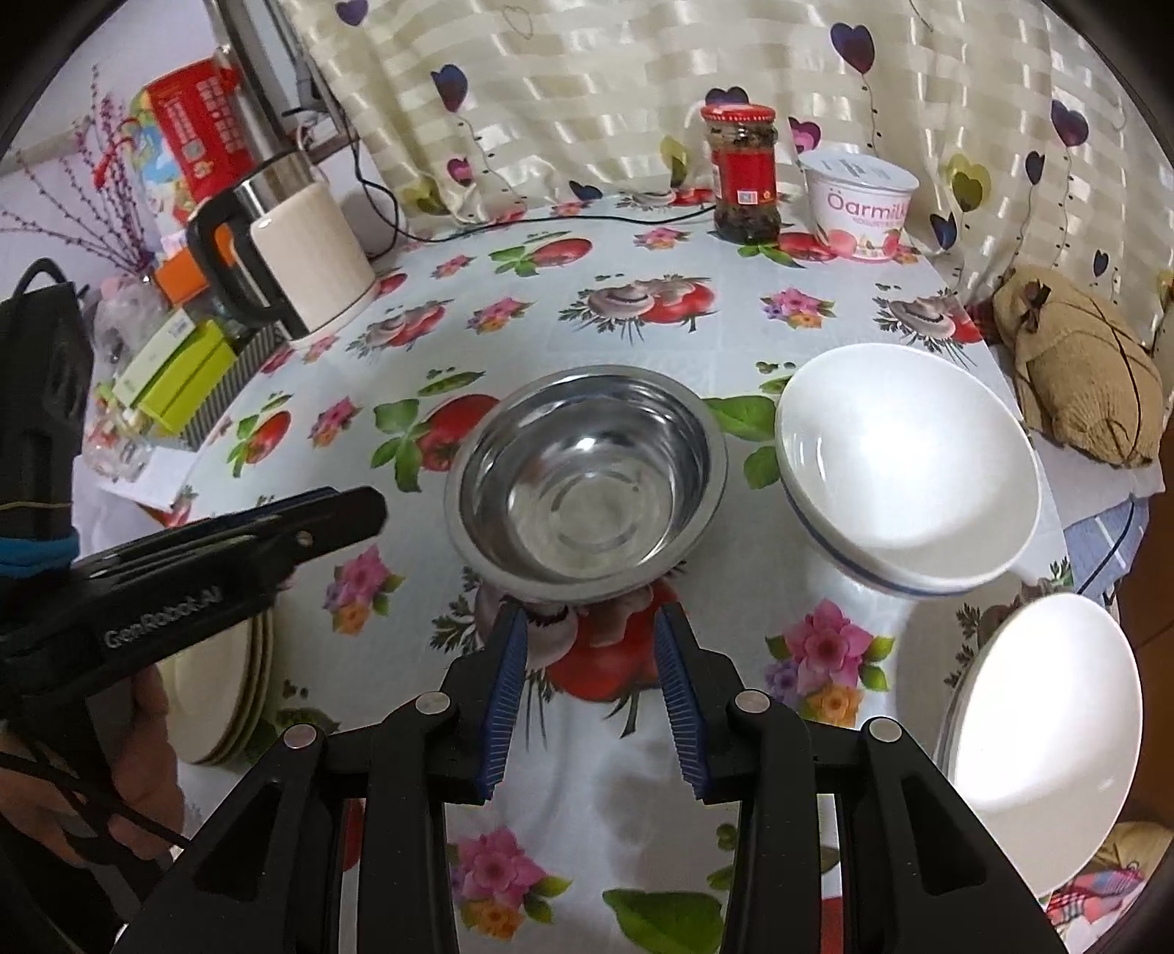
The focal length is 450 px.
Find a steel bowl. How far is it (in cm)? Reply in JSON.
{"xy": [587, 478], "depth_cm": 23.9}
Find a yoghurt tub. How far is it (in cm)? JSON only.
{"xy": [858, 205], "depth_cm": 26.3}
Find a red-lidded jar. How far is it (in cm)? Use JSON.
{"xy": [742, 172], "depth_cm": 29.1}
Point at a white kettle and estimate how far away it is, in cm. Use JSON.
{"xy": [293, 243], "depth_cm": 35.7}
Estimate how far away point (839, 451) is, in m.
0.157
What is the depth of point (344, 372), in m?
0.379
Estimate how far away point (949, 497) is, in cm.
14.4
